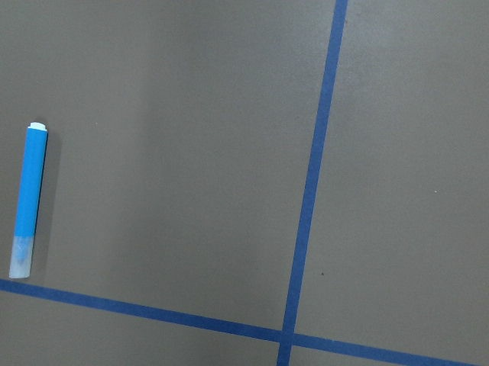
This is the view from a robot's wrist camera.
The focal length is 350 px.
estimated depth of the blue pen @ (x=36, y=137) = 301 millimetres
